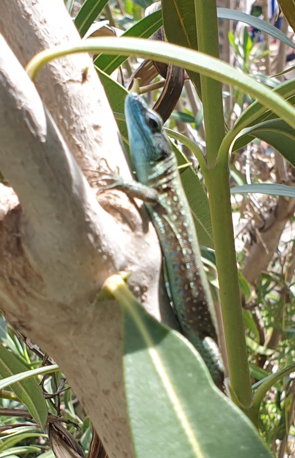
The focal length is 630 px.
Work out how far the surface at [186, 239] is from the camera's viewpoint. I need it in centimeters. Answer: 15.2
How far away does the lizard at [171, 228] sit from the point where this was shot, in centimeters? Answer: 14.8
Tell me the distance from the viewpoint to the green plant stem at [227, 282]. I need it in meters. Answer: 0.131
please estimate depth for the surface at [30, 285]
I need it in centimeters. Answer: 11.0
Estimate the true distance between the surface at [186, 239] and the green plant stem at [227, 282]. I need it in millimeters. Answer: 23
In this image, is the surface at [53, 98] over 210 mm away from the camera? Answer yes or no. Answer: No.
